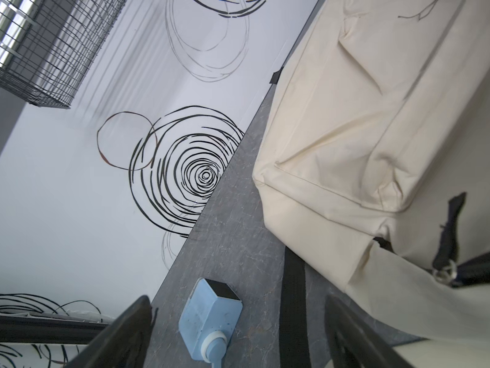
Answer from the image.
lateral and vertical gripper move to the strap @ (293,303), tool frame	0.057 metres right, 0.111 metres down.
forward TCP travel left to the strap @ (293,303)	0.078 metres.
